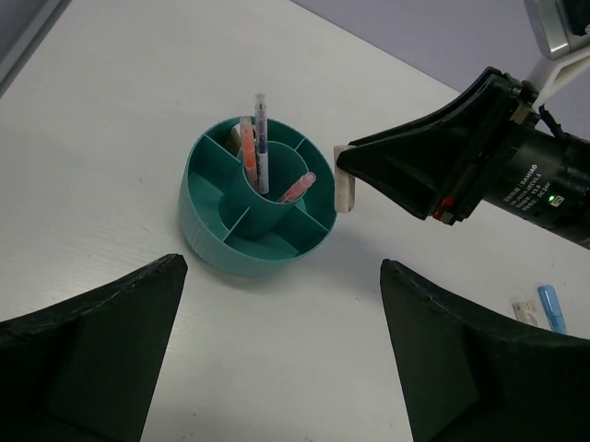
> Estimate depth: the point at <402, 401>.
41.6 cm.
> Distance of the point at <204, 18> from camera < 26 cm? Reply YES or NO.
NO.
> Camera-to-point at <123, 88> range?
41.4 cm.
